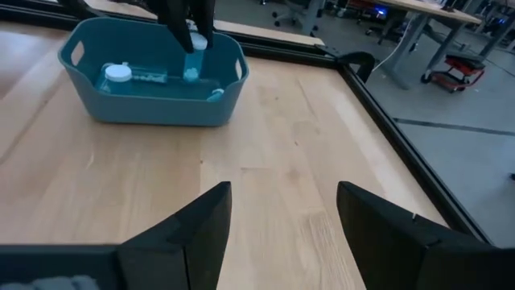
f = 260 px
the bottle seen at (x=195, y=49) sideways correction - 91 millimetres left
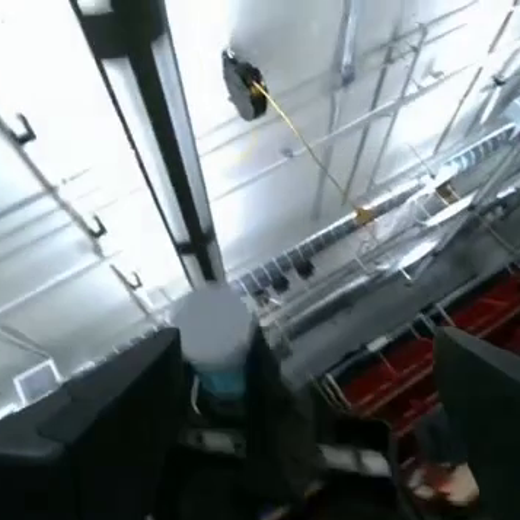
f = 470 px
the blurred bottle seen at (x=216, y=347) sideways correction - 24 millimetres left
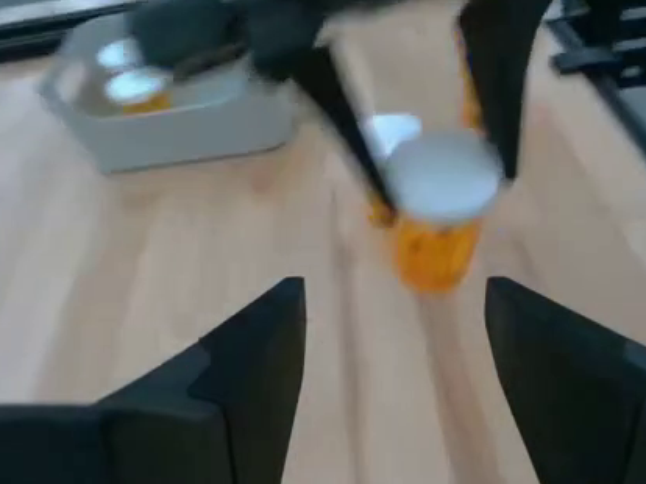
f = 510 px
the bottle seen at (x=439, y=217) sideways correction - 21 millimetres right
